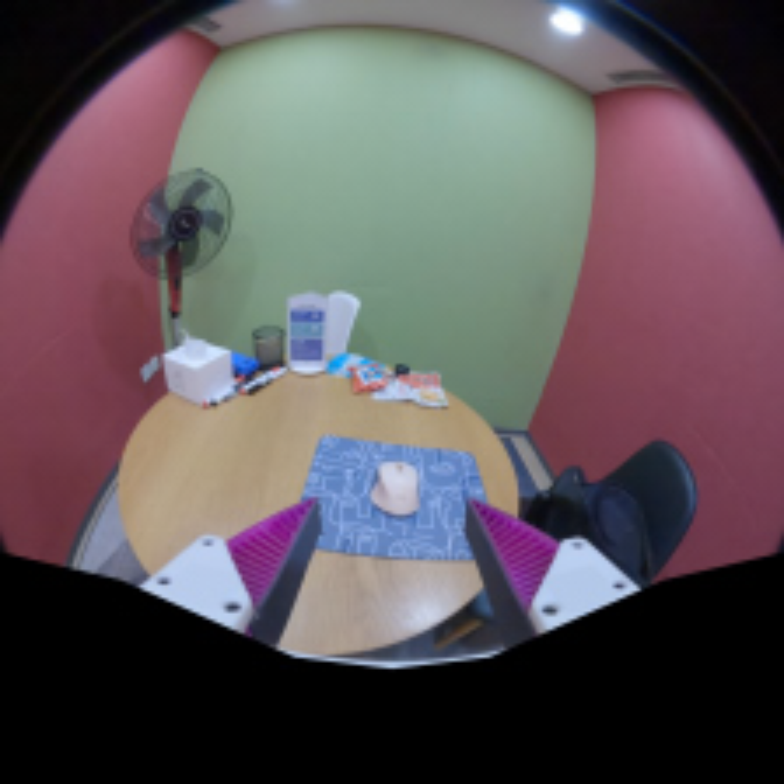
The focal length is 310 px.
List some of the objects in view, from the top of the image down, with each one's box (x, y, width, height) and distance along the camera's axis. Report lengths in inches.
1. black electric fan: [130, 168, 101, 178], 30.3 in
2. white tissue box: [164, 343, 70, 63], 22.8 in
3. orange snack packet: [350, 364, 38, 28], 29.7 in
4. blue mouse pad: [304, 438, 182, 122], 19.4 in
5. beige computer mouse: [371, 462, 49, 52], 17.0 in
6. black backpack: [525, 469, 129, 119], 22.0 in

